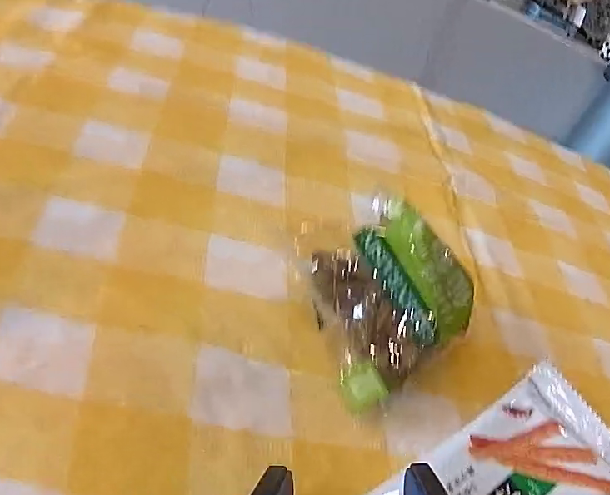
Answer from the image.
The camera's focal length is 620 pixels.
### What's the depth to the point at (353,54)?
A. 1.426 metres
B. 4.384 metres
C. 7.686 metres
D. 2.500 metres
A

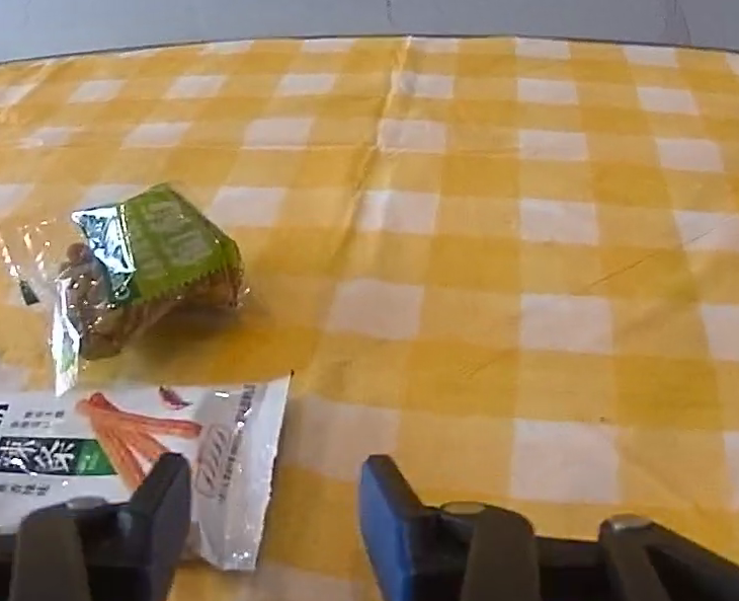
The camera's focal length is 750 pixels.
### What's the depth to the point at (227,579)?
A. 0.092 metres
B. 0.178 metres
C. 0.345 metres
B

